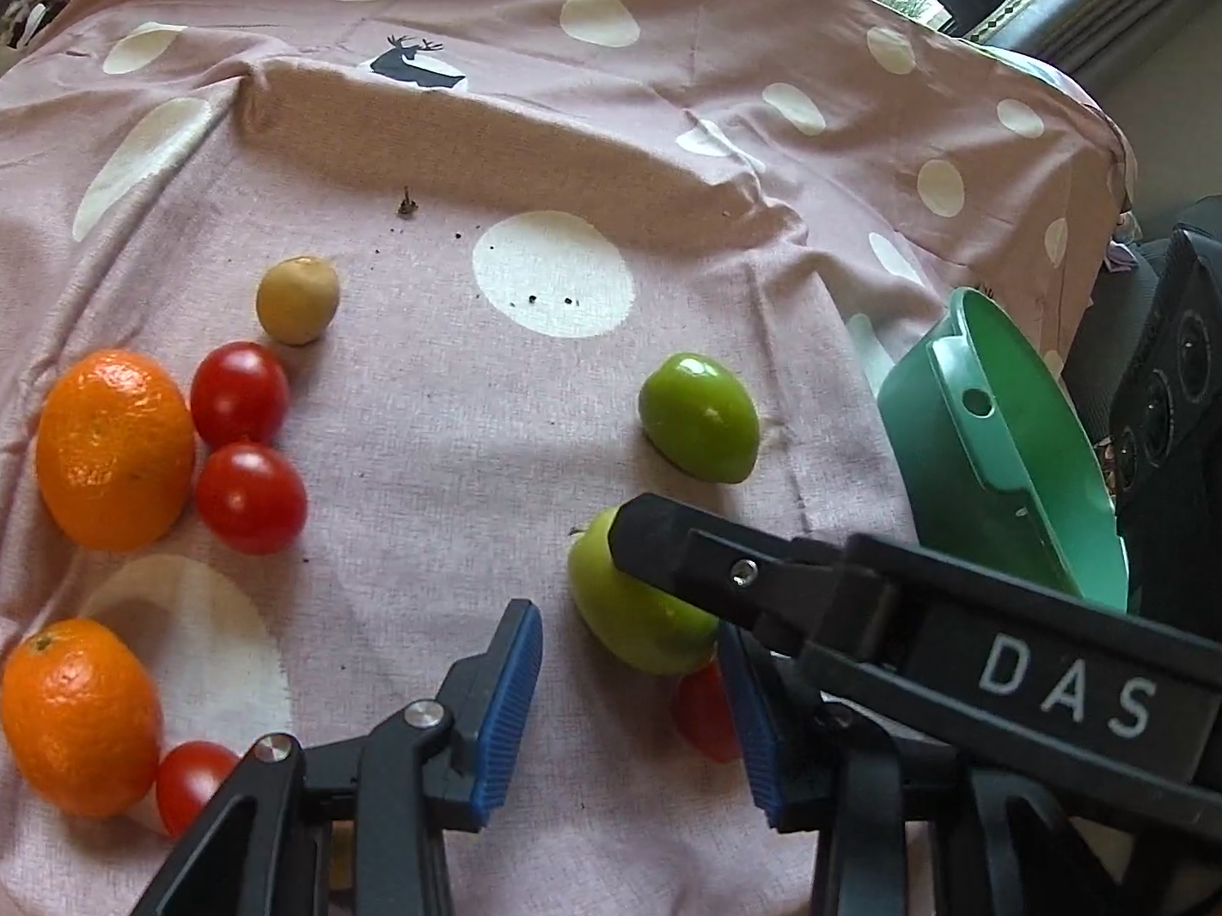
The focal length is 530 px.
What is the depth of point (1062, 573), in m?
0.141
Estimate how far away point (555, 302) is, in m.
0.189
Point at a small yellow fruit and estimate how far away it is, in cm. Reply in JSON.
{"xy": [298, 295], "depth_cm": 11.9}
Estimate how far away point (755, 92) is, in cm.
36.8
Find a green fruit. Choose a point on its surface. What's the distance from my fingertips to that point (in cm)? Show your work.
Where the fingertips would meet: pixel (635, 621), depth ≈ 13.1 cm
Green fruit: pixel (699, 419), depth ≈ 16.2 cm
Ahead = object depth − fingertip depth = 16.2 − 13.1 = 3.1 cm
Right of the fingertips ≈ 2.0 cm
Down from the fingertips ≈ -5.4 cm
Straight-line distance = √(ahead² + right² + down²) = √(3.1² + 2.0² + (-5.4)²) = 6.5 cm
